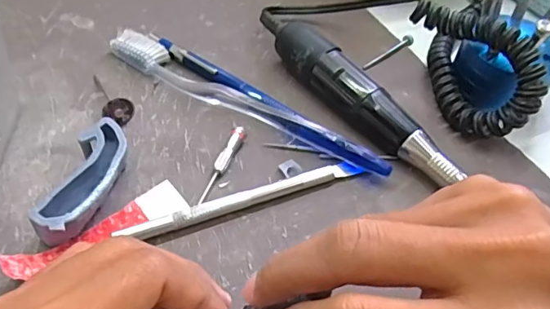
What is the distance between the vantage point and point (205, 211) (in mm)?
239

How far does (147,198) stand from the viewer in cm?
24.5

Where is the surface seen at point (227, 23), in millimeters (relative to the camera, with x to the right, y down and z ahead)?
(-33, -92, 348)

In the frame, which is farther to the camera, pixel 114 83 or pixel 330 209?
pixel 114 83

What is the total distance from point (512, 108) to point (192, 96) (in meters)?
0.177

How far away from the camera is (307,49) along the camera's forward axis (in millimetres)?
294

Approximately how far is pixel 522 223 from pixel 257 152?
154mm

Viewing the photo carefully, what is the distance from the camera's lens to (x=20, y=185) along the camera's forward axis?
0.249 metres

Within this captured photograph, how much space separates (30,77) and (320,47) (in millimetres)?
173

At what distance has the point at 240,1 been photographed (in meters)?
0.368

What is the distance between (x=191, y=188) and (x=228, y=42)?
0.122 meters

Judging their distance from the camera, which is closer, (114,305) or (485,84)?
(114,305)

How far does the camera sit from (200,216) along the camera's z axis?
0.237m

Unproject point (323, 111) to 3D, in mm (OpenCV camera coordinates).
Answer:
(29, -26, 299)

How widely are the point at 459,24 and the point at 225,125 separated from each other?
14.5cm

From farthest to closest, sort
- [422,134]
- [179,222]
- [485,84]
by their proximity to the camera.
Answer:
[485,84]
[422,134]
[179,222]

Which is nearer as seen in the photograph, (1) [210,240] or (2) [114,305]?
(2) [114,305]

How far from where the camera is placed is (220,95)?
289 millimetres

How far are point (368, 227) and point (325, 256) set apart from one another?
1.5 centimetres

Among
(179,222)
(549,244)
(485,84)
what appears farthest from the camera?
(485,84)

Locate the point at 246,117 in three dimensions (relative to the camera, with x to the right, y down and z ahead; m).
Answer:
(-0.016, -0.021, 0.289)

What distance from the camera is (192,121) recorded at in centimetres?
28.6

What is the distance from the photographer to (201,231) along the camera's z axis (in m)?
0.240
